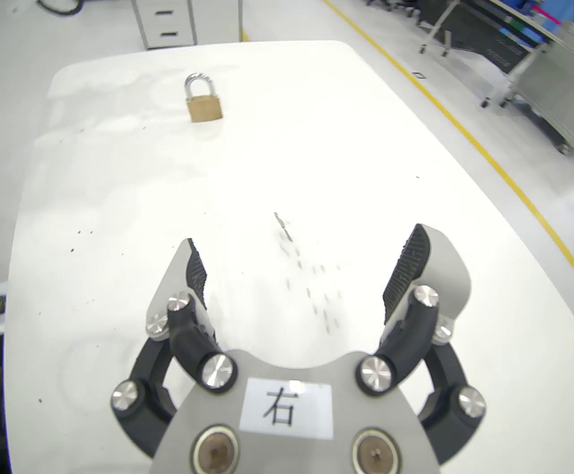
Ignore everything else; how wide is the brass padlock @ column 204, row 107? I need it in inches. Approx. 1.6 inches.
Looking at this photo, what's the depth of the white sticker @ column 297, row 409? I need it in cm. Approx. 4.9 centimeters.
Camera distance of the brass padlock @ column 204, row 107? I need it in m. Approx. 0.302 meters.
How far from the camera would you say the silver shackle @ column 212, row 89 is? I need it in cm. Approx. 29.5 centimeters.
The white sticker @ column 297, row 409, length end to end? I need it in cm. Approx. 2.2 centimeters.
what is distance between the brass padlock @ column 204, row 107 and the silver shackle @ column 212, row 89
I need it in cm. Approx. 2.7 centimeters.
